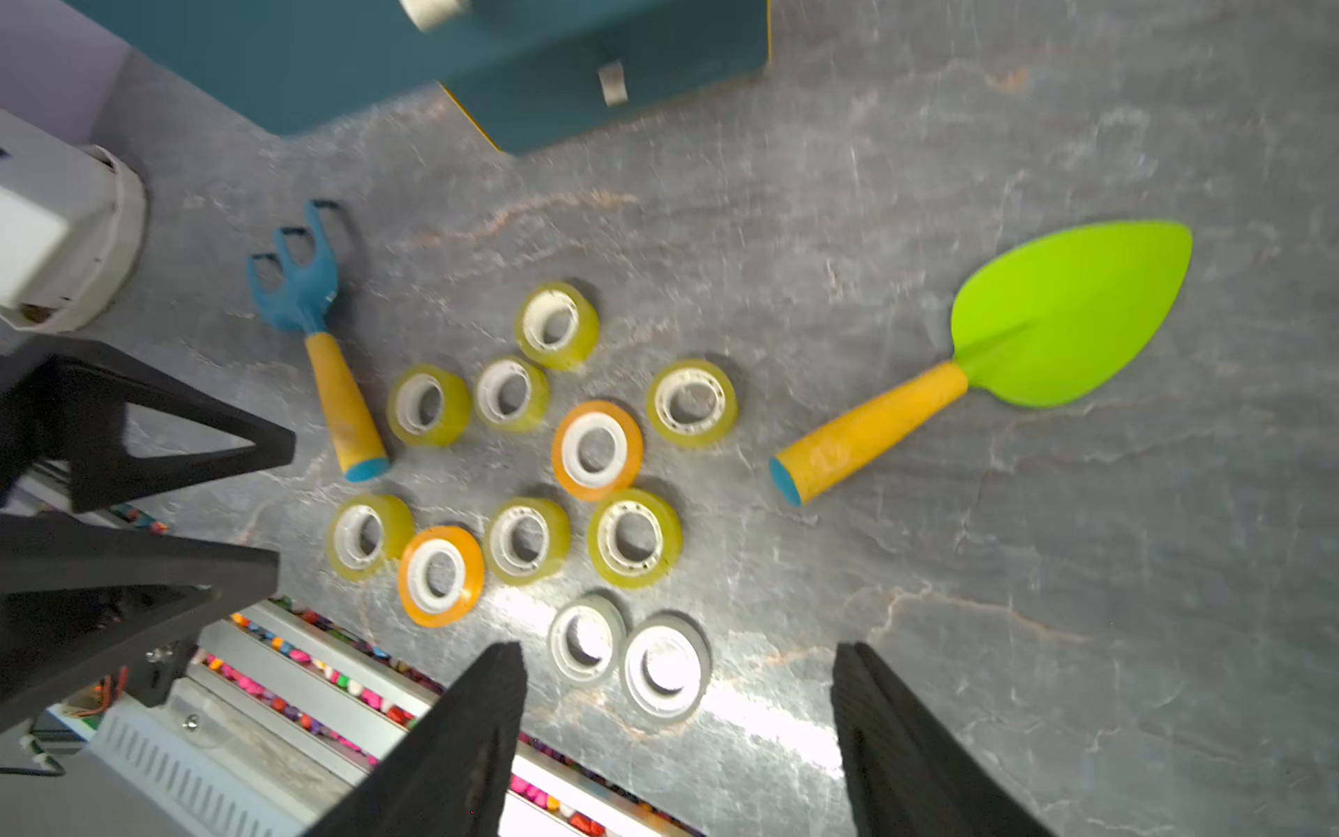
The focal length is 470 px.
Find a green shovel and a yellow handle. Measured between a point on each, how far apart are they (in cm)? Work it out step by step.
Green shovel: pixel (1062, 309), depth ≈ 22.8 cm
Yellow handle: pixel (839, 448), depth ≈ 21.3 cm
Offset across the image ≈ 13.0 cm
Depth offset = 22.8 − 21.3 = 1.5 cm
Straight-line distance = √(offset across the image² + depth offset²) = √(13.0² + 1.5²) = 13.1 cm
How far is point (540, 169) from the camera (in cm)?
32.2
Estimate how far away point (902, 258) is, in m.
0.257
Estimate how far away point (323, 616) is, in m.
0.298
